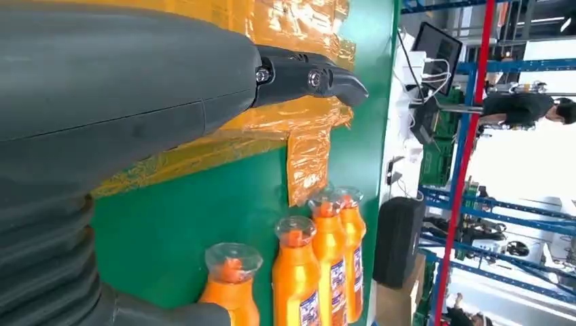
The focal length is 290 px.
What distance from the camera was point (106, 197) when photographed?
237 millimetres

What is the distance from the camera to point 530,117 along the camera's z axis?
2.833 meters

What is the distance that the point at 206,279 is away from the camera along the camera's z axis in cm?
34.5

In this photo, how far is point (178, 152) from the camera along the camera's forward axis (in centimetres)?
28.9

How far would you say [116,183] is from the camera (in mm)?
239

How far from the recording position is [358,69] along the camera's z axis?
0.616 m

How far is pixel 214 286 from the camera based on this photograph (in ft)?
1.021

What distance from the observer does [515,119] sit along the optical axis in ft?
9.474

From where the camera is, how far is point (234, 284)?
1.019ft
